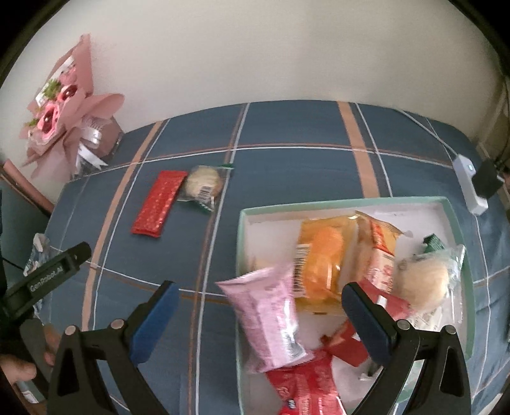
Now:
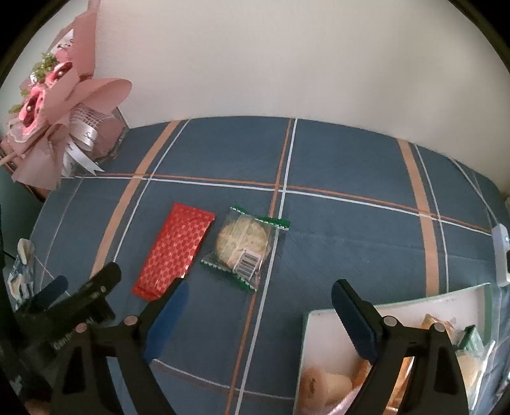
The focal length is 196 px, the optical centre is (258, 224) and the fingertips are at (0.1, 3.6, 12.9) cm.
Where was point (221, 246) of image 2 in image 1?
[188, 186]
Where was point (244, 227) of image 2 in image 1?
[203, 171]
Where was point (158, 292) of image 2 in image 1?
[147, 227]
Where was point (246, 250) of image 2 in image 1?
[204, 184]
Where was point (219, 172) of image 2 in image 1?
[190, 147]
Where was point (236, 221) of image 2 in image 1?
[198, 169]
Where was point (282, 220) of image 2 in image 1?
[231, 165]
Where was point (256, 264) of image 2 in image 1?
[210, 191]
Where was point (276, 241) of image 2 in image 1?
[227, 179]
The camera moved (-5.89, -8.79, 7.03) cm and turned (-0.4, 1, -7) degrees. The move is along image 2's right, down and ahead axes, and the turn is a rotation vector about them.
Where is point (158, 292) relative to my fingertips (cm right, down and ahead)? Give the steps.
In image 1: (147, 227)
Lens distortion: too large to triangulate
Depth ≈ 17.5 cm
Right of the camera ≈ -10.4 cm
Down from the camera ≈ 7.0 cm
Offset = (right, down, depth) − fingertips = (-10.4, 7.0, 17.5) − (0.1, 3.6, 12.9) = (-10.5, 3.4, 4.6) cm
Would the fingertips close on that exact spot? no
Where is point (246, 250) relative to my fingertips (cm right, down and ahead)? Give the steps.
In image 1: (204, 184)
Lens distortion: small
With the camera's turn undone = (204, 184) rotated by (0.4, -1, 7) degrees = (206, 176)
Parallax in y = 176 − 250 = -74 px
Pixels from centre = 176 − 224 = -48 px
Depth = (focal length × move down − pixels from centre × move ahead) / parallax = (196 × (-8.79) − (-48) × 7.03) / (-74) = (-1722.84 − (-337.44)) / (-74) = -1385.4 / (-74) = 18.7 cm
Right of the camera = (x − centre x) × depth / focal length = (246 − 258) × 18.7 / 196 = -1.1 cm
Down from the camera = (y − centre y) × depth / focal length = (250 − 224) × 18.7 / 196 = 2.5 cm
Offset = (right, down, depth) − fingertips = (-1.1, 2.5, 18.7) − (0.1, 3.6, 12.9) = (-1.2, -1.1, 5.8) cm
Would the fingertips close on that exact spot? no
